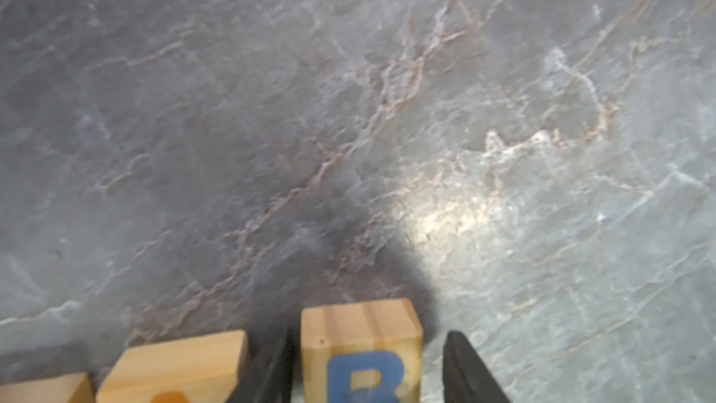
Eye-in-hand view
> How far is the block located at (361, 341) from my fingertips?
The fingertips are 16 millimetres from the block located at (361, 341).
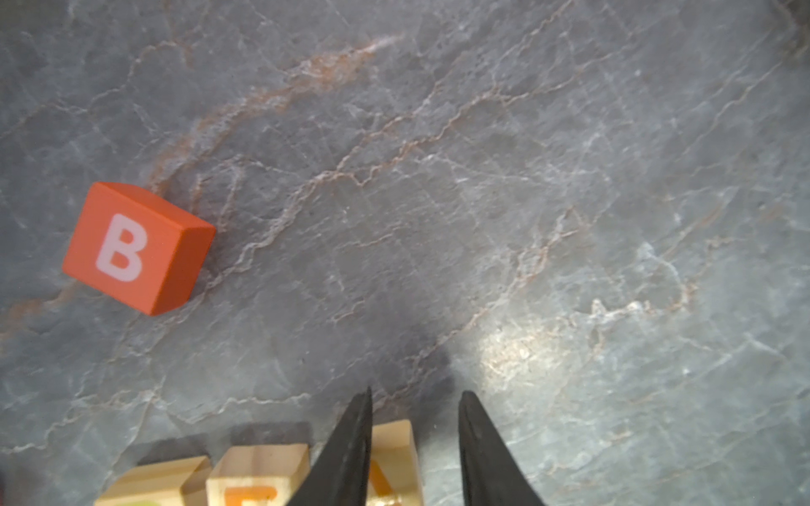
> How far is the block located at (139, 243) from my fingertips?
The fingertips are 96 millimetres from the block located at (139, 243).
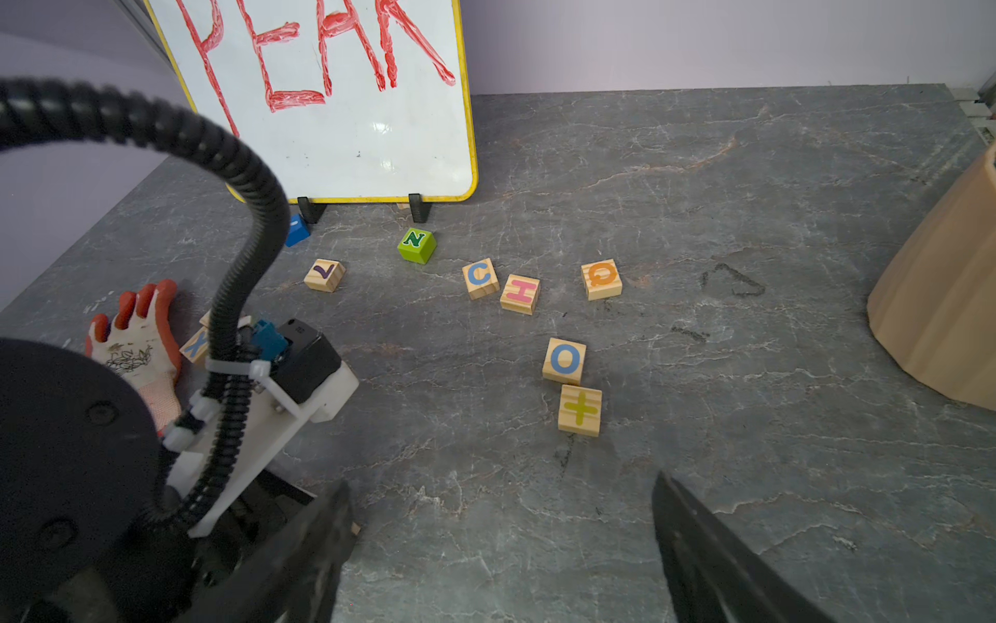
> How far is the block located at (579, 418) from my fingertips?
The fingertips are 171 millimetres from the block located at (579, 418).
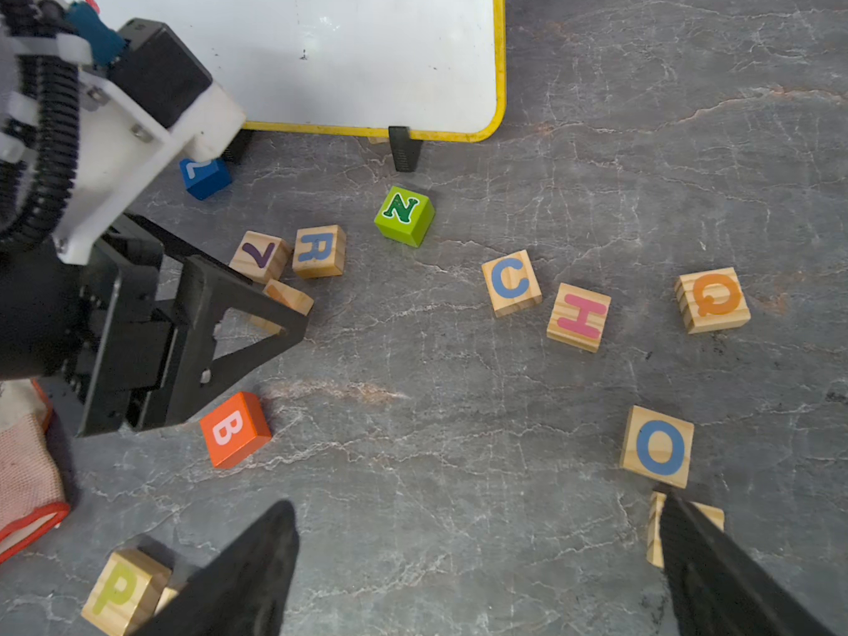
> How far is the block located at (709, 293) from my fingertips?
The fingertips are 197 millimetres from the block located at (709, 293).
